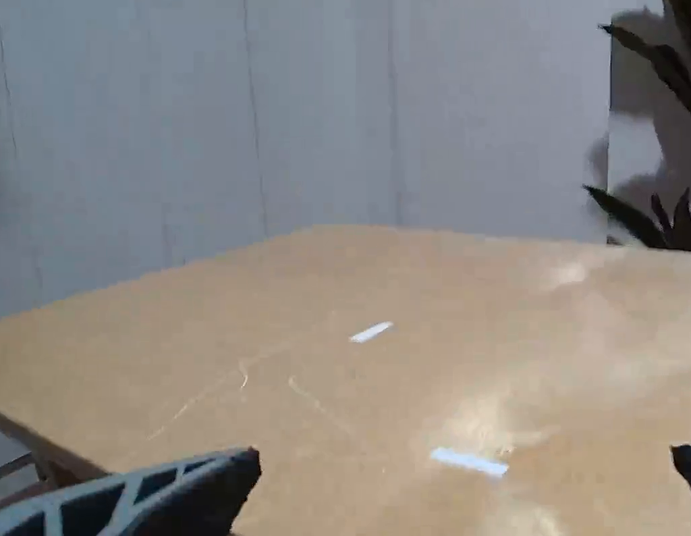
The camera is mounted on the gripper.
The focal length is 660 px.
Depth estimate for the spot at x=94, y=157, please. (Unit: centimetres) Reply in plain English. Answer: The distance from the camera to the spot at x=94, y=157 is 185 cm.
Please estimate how far the spot at x=255, y=518 lies from the spot at x=15, y=466. (Unit: centimetres) Reply in plain English. Answer: The vector from the spot at x=255, y=518 to the spot at x=15, y=466 has a length of 169 cm.
Between the spot at x=268, y=210 and the spot at x=679, y=130, how far is it? (Unit: centimetres) Reply in plain English. Answer: From the spot at x=679, y=130 to the spot at x=268, y=210 it is 140 cm.
Need depth of the spot at x=630, y=143 from the camera. (Unit: centimetres) Reply in plain English. Answer: The depth of the spot at x=630, y=143 is 152 cm.
Need the closer of the spot at x=255, y=518 and the spot at x=15, y=466 to the camera. Reply in plain English. Answer: From the camera's viewpoint, the closer of the spot at x=255, y=518 and the spot at x=15, y=466 is the spot at x=255, y=518.
What depth does the camera see the spot at x=679, y=130 at? (Unit: centimetres) Reply in plain English. Answer: Judging by eye, the spot at x=679, y=130 is 144 cm from the camera.
What's the 3D distance the spot at x=630, y=143 to the spot at x=94, y=157? (Unit: centimetres) Reply in plain English. Answer: The segment joining the spot at x=630, y=143 and the spot at x=94, y=157 has a length of 141 cm.
